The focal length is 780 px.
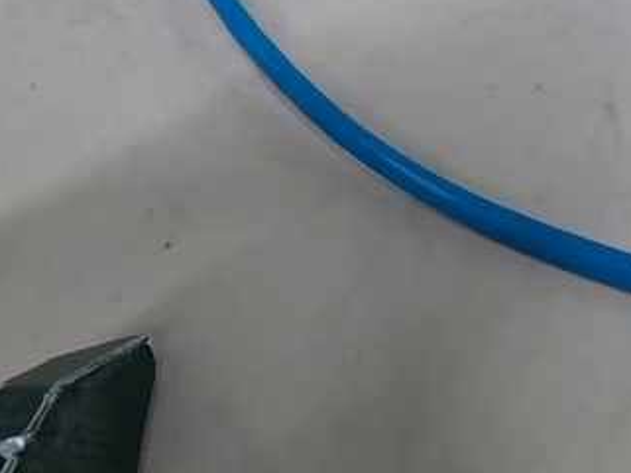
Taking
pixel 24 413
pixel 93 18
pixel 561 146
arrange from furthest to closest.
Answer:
pixel 93 18, pixel 561 146, pixel 24 413

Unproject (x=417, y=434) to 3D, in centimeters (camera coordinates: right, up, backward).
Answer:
(1.3, -2.5, -9.5)

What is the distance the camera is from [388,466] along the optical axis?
93 millimetres

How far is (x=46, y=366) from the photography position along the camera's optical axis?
0.278 ft

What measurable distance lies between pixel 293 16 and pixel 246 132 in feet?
0.107

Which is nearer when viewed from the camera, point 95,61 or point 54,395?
point 54,395

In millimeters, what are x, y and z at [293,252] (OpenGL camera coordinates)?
(-3, -2, -114)

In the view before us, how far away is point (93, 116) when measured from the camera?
13.9cm

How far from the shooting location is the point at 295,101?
13.0 cm

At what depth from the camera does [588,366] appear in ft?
0.322

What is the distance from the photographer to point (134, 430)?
0.095 m

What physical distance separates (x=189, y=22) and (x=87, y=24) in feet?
0.070

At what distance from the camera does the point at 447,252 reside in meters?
0.111

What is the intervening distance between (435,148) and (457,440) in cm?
4.9

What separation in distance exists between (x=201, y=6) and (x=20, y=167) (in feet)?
0.165

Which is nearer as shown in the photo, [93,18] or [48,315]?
[48,315]

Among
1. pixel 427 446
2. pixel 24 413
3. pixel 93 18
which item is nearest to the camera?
pixel 24 413

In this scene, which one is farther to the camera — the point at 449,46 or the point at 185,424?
the point at 449,46

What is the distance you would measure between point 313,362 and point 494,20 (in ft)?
0.255

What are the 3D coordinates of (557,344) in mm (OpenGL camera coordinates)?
(32, -14, -100)

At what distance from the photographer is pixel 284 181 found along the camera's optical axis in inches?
4.87

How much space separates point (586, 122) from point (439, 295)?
0.041 metres

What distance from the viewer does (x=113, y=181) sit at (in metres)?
0.128
